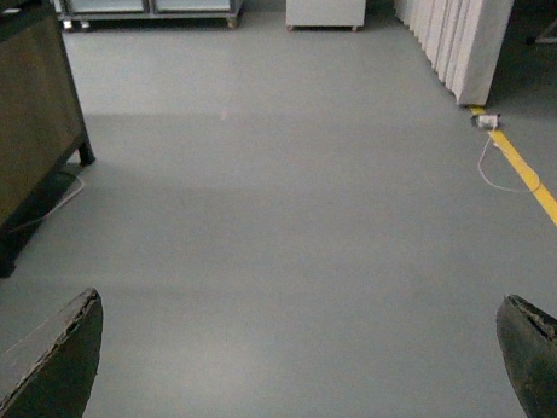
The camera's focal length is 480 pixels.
range to pixel (88, 377): 4 in
distance camera to pixel (51, 346): 3 in
distance camera to pixel (86, 384): 4 in
